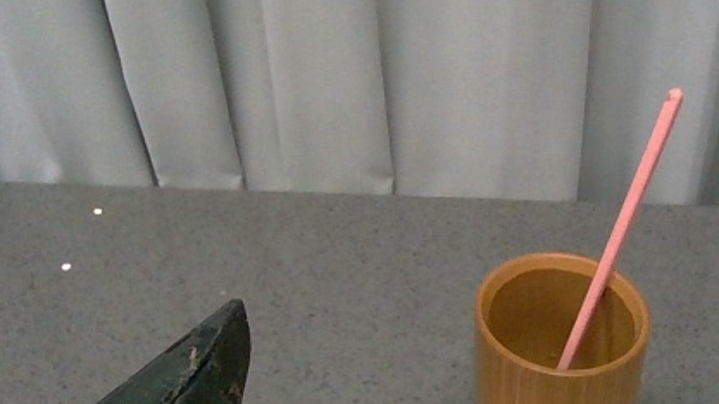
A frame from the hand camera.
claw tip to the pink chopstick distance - 243 mm.
